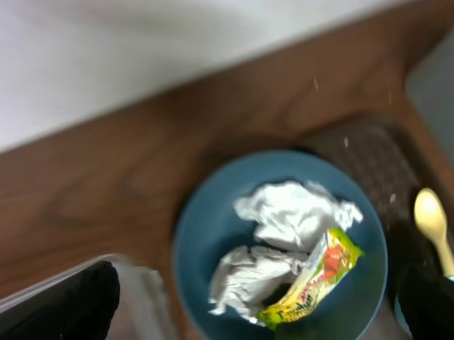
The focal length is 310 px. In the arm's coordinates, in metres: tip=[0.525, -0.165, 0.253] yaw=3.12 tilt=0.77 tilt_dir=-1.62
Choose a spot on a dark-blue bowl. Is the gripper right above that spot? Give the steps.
Dark-blue bowl: at (212, 230)
Where the gripper would land: (249, 274)
Offset right in the image ≈ -0.041 m
Offset up in the image ≈ 0.043 m
Image right, in the arm's axes = (cos(yaw), sin(yaw)) = (cos(3.12), sin(3.12)) = (-1.000, 0.022)
Image up, in the arm's axes = (-sin(yaw), cos(yaw)) = (-0.022, -1.000)
Move = offset right × image right + offset up × image up = -0.041 × (-1.000, 0.022) + 0.043 × (-0.022, -1.000) = (0.040, -0.044) m
Goal = tip + move = (0.525, -0.165) + (0.040, -0.044) = (0.565, -0.209) m
Distance to move = √(0.040² + (-0.044)²) = 0.059 m
Lined up (within 0.02 m)? 0.059 ≥ 0.02, so no
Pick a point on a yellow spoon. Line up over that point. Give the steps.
Yellow spoon: at (430, 217)
Where the gripper would land: (249, 274)
Offset right in the image ≈ 0.203 m
Offset up in the image ≈ 0.061 m
Image right, in the arm's axes = (cos(yaw), sin(yaw)) = (cos(3.12), sin(3.12)) = (-1.000, 0.022)
Image up, in the arm's axes = (-sin(yaw), cos(yaw)) = (-0.022, -1.000)
Move = offset right × image right + offset up × image up = 0.203 × (-1.000, 0.022) + 0.061 × (-0.022, -1.000) = (-0.204, -0.057) m
Goal = tip + move = (0.525, -0.165) + (-0.204, -0.057) = (0.321, -0.222) m
Distance to move = √((-0.204)² + (-0.057)²) = 0.212 m
Already lined up (within 0.02 m)? 0.212 ≥ 0.02, so no
